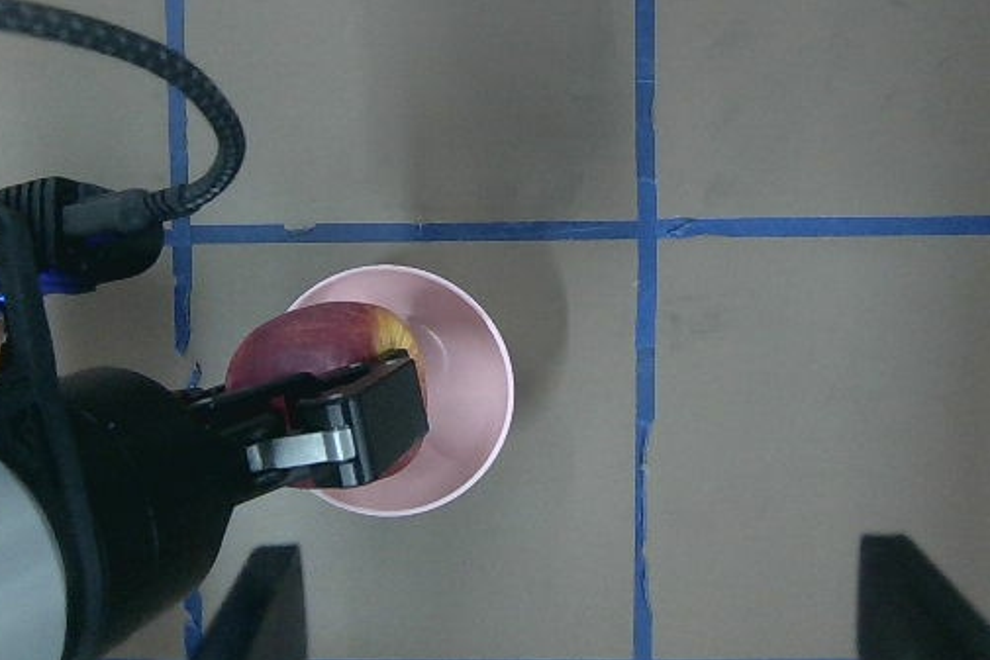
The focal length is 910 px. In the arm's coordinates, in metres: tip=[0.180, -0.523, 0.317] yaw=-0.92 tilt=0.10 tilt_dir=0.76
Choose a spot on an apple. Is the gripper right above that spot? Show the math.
Apple: at (328, 337)
Where the gripper would land: (544, 341)
Error right in the picture ≈ -0.079 m
Error up in the picture ≈ 0.022 m
Picture right, in the arm's axes = (cos(yaw), sin(yaw)) = (cos(-0.92), sin(-0.92)) = (0.606, -0.796)
Picture up, in the arm's axes = (-sin(yaw), cos(yaw)) = (0.796, 0.606)
Move = error right × picture right + error up × picture up = -0.079 × (0.606, -0.796) + 0.022 × (0.796, 0.606) = (-0.030, 0.076) m
Target = tip + move = (0.180, -0.523) + (-0.030, 0.076) = (0.150, -0.447) m
Length of the move = √((-0.030)² + 0.076²) = 0.082 m
Lined up (within 0.02 m)? 0.082 ≥ 0.02, so no
